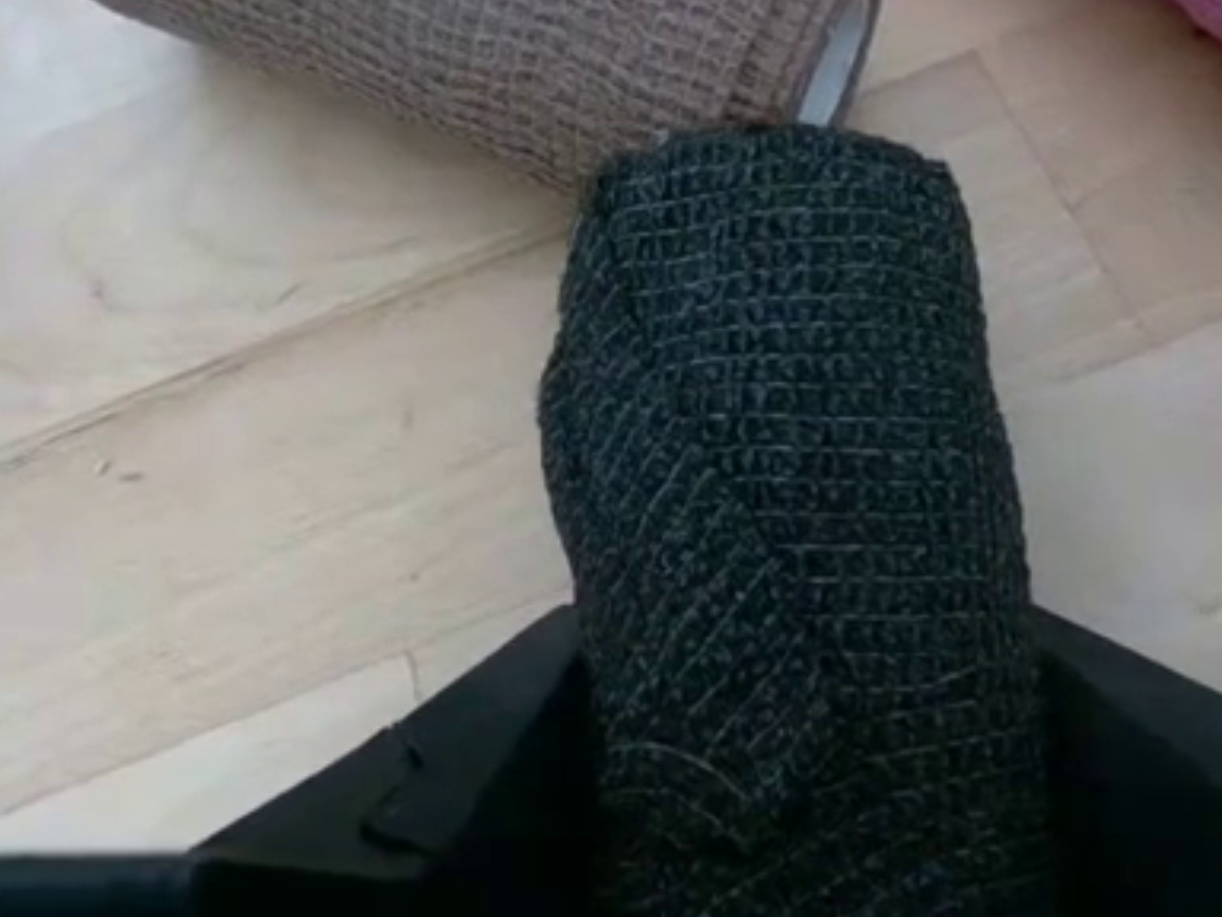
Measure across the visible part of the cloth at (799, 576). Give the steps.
Actual span ≈ 3.6 cm
Opposite edges: (577, 591), (1022, 563)
Apparent span = sqrt((1022 - 577)^2 + (591 - 563)^2) = 446 px
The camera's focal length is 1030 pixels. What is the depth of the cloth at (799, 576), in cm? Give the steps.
Depth = focal length * actual span / apparent span = 1030 * 3.6 / 446 = 8.3 cm
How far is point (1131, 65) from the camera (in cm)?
12.9
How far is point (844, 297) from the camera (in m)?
0.08
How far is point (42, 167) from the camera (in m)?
0.15
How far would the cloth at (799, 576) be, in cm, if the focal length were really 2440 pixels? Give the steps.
Depth = focal length * actual span / apparent span = 2440 * 3.6 / 446 = 19.7 cm
